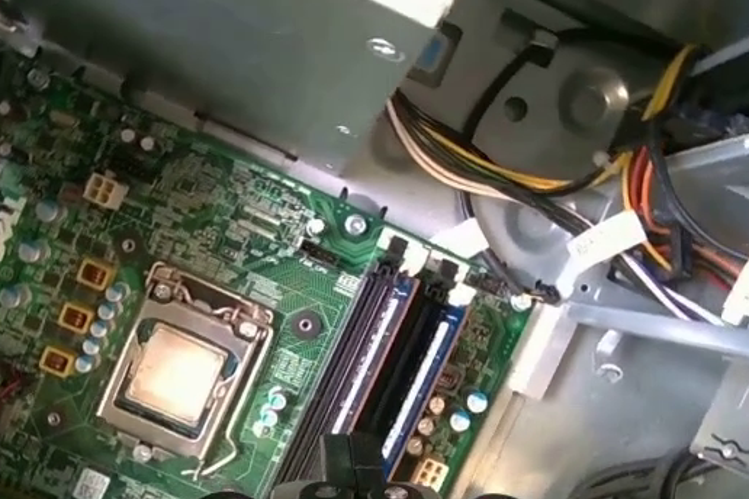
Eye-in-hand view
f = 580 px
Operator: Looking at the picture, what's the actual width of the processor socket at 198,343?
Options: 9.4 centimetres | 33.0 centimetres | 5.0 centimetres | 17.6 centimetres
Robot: 5.0 centimetres
